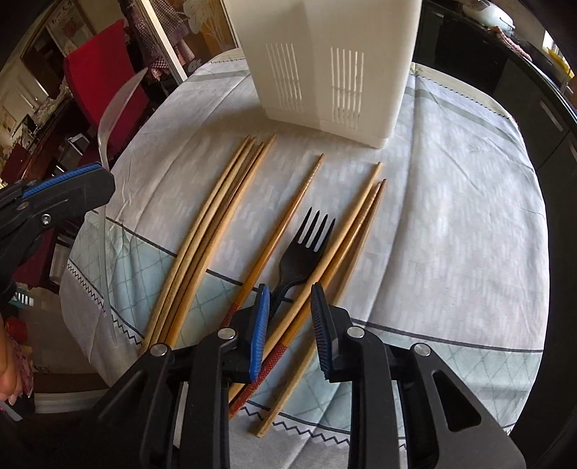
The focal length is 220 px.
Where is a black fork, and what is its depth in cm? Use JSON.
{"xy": [299, 259], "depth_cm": 15.9}
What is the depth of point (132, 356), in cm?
14.9
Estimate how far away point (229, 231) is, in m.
0.177
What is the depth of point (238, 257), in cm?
16.9
